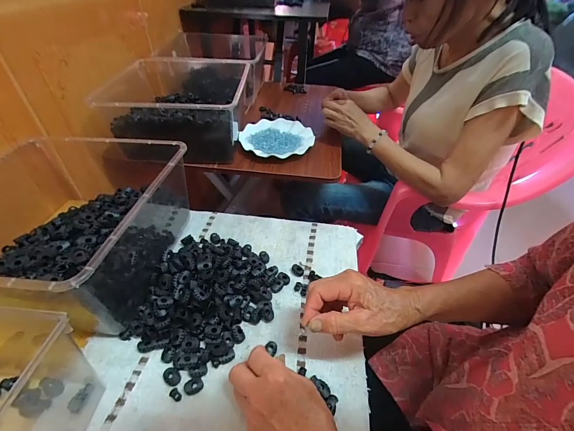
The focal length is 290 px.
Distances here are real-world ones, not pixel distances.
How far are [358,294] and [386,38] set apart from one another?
3.686ft

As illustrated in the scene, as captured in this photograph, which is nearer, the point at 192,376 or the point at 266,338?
the point at 192,376

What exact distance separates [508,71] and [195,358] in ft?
2.241

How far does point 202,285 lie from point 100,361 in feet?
0.494

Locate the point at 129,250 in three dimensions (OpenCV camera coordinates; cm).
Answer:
(-21.2, 4.8, 39.1)

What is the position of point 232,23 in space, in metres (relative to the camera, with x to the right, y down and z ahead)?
(-0.176, -0.623, 0.943)

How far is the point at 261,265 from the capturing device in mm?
476

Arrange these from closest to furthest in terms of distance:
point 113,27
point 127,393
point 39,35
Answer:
point 127,393 < point 39,35 < point 113,27

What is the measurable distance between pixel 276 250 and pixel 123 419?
0.979 ft

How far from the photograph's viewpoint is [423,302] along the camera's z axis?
337 mm

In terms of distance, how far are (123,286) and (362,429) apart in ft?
1.102

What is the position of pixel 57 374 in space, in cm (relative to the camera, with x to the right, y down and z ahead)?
(-27.9, 19.4, 35.4)

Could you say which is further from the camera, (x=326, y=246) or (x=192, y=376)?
(x=326, y=246)

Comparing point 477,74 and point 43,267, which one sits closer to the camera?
point 43,267

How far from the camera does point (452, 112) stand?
2.022ft

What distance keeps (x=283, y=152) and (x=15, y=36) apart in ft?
1.643

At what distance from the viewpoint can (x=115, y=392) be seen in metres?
0.350

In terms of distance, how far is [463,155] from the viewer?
577mm

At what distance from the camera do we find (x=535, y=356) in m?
0.236

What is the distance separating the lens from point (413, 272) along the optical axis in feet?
3.648

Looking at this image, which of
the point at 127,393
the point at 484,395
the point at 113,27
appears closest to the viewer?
the point at 484,395

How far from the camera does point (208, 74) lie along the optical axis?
967 mm

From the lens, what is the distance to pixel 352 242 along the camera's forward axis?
54.6cm
